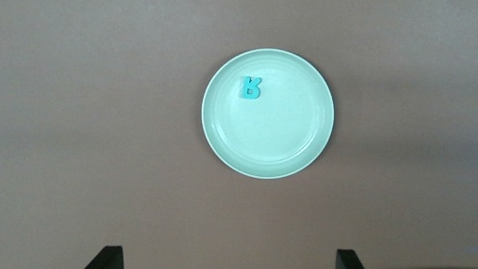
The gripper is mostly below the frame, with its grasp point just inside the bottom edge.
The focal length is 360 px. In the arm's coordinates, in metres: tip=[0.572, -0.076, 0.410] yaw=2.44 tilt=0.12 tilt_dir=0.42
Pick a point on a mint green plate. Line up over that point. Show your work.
Mint green plate: pixel (267, 114)
Spot straight below the gripper: (259, 119)
Offset right in the image ≈ 0.012 m
Offset up in the image ≈ 0.008 m
Image right, in the arm's axes = (cos(yaw), sin(yaw)) = (cos(2.44), sin(2.44)) = (-0.764, 0.645)
Image up, in the arm's axes = (-sin(yaw), cos(yaw)) = (-0.645, -0.764)
Move = offset right · image right + offset up · image up = 0.012 · (-0.764, 0.645) + 0.008 · (-0.645, -0.764) = (-0.014, 0.002) m
Goal = tip + move = (0.572, -0.076) + (-0.014, 0.002) = (0.558, -0.074) m
Length of the move = √((-0.014)² + 0.002²) = 0.014 m
Lined up to begin with (within 0.02 m)? 0.014 < 0.02, so yes
